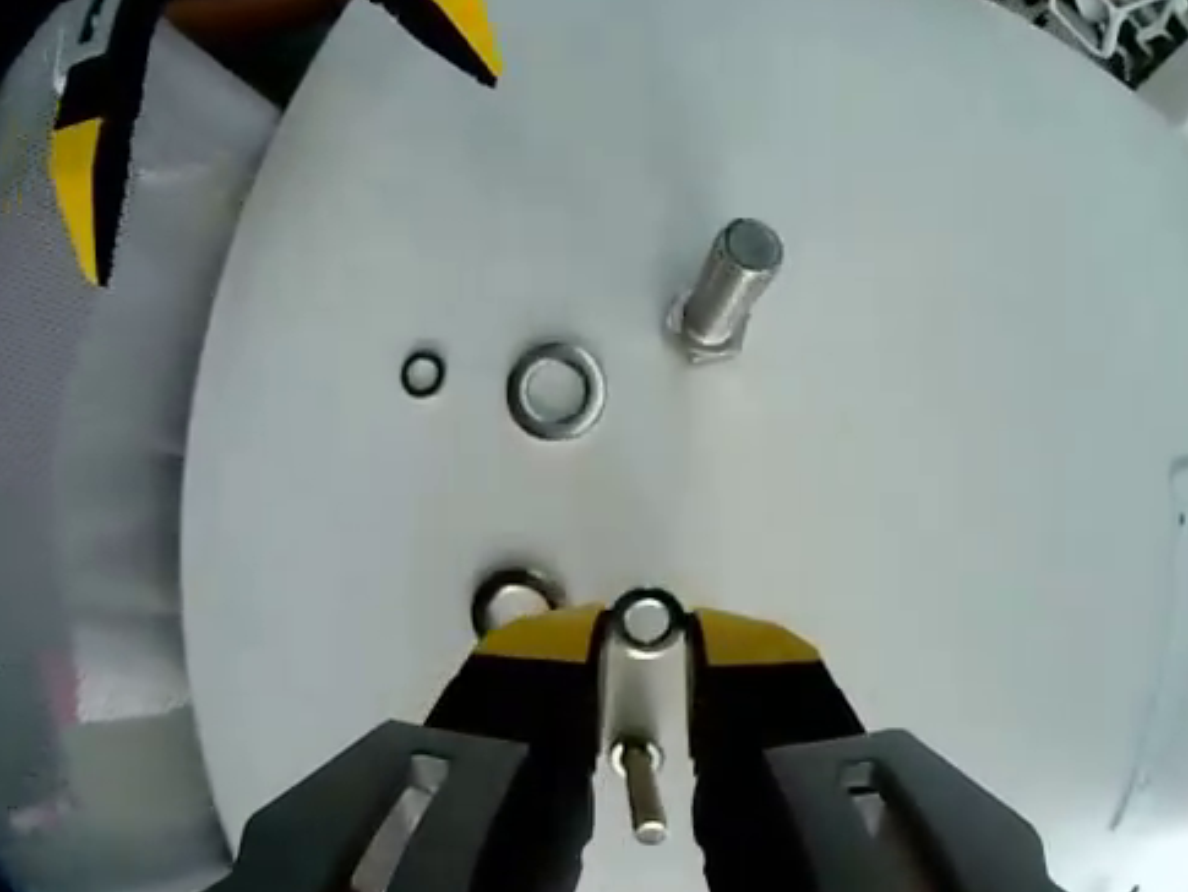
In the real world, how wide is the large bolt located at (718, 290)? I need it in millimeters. About 18 mm across.
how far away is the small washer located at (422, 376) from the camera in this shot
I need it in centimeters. Its depth is about 18.4 cm.
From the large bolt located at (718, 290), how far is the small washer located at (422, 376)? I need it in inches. About 4.4 in, straight-line.
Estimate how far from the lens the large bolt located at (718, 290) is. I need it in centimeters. Approximately 14.7 cm.
